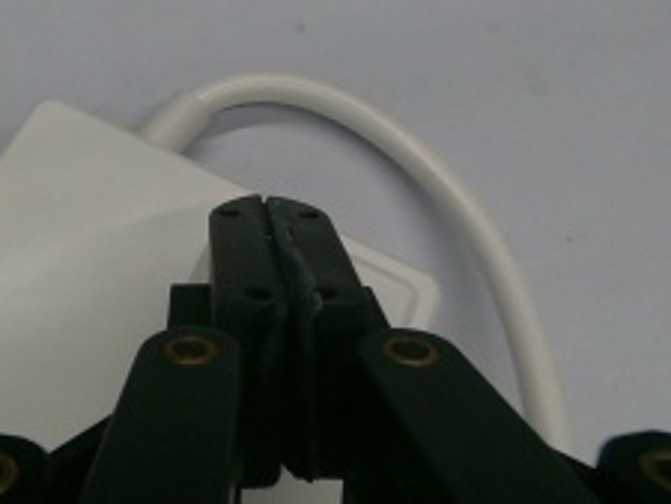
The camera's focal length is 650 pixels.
Looking at this photo, what's the depth of the power strip at column 19, row 293 (cm)? Reply in plain English.
Answer:
The power strip at column 19, row 293 sits about 10.3 cm away.
From this vantage point, how far off is point column 266, row 284 (cm)? Reply in plain English.
Answer:
Somewhere near 8.4 cm.
More than 9 cm between the camera and point column 67, row 7?
Answer:
yes
What's the camera's distance to point column 132, row 150 (cm)? Reply in plain English.
Answer:
Roughly 11.8 cm.
How much distance separates the camera from point column 556, row 216 (cm)? Reply in plain English.
Answer:
I'd say 16.6 cm.
